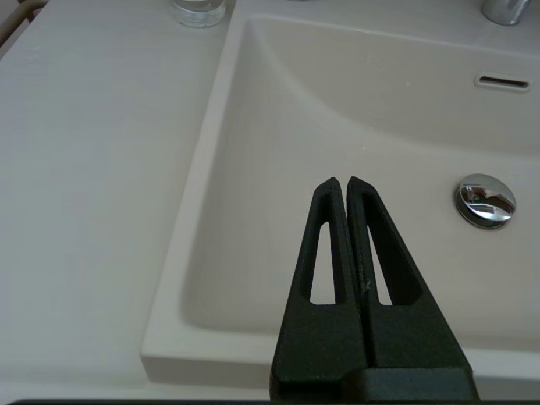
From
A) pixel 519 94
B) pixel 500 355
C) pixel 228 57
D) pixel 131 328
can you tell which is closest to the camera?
pixel 500 355

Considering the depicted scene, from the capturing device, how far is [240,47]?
14.45 inches

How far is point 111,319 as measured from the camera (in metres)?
0.31

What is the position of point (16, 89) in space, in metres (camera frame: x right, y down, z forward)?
(-0.268, -0.120, 0.431)

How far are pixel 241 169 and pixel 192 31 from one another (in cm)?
23.9

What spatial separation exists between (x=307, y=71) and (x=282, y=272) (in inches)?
9.22

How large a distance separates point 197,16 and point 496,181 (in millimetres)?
419

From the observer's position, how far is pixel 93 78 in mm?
442

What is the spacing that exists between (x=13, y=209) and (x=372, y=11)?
419 mm

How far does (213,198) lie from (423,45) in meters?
0.30

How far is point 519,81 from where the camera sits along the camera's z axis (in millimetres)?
413

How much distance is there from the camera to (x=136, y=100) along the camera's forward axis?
0.43 metres

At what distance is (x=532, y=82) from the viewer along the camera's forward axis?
0.41 metres

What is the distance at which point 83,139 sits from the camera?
401 millimetres

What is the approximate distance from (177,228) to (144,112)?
21.4cm

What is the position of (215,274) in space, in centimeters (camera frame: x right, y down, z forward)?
(-4.1, 5.6, 29.4)

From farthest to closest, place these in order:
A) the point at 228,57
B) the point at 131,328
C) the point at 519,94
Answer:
the point at 519,94 > the point at 228,57 > the point at 131,328

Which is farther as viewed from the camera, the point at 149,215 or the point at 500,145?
the point at 500,145

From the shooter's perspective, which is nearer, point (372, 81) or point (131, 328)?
point (131, 328)

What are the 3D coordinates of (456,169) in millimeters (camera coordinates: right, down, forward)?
(241, -43, 464)

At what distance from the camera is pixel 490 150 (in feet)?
1.55

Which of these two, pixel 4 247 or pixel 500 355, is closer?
pixel 500 355

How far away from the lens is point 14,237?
0.35 meters
